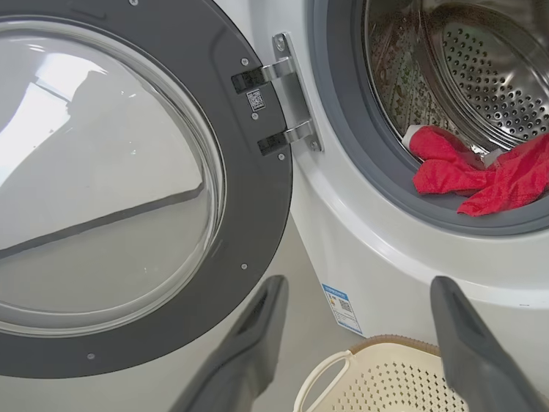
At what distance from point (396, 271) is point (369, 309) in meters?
0.130

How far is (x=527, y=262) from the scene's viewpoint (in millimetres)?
293

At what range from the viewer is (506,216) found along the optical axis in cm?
28.8

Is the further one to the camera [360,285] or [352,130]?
[360,285]

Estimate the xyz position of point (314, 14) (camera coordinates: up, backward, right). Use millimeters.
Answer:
(182, -349, 40)

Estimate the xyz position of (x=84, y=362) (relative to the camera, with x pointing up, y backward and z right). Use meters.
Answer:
(-0.171, -0.419, -0.202)

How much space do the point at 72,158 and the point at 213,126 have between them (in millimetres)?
129

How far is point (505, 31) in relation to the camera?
466 mm

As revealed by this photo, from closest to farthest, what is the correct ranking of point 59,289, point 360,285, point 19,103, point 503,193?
1. point 503,193
2. point 19,103
3. point 59,289
4. point 360,285

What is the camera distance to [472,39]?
0.501 metres

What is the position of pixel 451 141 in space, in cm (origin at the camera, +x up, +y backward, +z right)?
(7.7, -39.6, 20.8)

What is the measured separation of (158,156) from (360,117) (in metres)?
0.217

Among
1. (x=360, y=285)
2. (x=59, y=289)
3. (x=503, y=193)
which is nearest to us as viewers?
(x=503, y=193)

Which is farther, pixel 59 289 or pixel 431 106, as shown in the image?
pixel 431 106

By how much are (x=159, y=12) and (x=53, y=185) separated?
185 mm

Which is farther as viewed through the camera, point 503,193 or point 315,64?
point 315,64

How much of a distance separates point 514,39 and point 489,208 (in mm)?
325

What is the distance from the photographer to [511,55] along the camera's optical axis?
474 millimetres

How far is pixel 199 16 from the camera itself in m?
0.366

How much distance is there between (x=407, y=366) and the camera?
1.430 ft

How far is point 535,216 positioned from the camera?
0.264m

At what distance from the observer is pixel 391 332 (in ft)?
1.688

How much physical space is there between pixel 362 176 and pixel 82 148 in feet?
0.918
